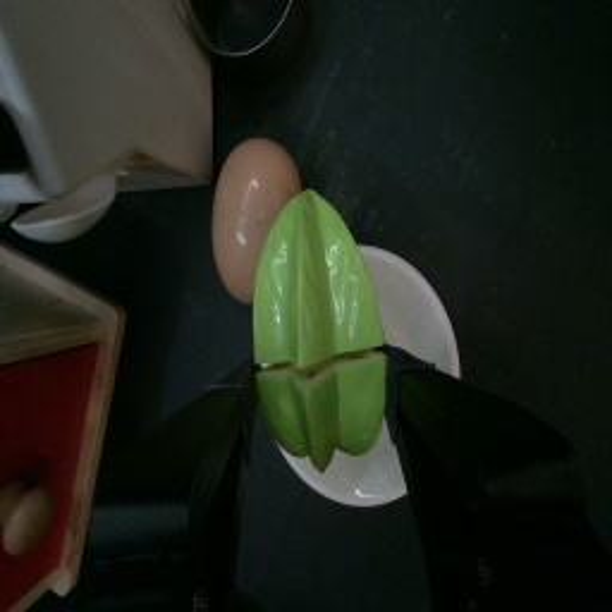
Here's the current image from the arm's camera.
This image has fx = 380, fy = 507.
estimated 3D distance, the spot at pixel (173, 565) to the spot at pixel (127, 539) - 0.01 m.
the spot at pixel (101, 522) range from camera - 0.07 m.
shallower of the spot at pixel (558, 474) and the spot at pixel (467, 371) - The spot at pixel (558, 474).
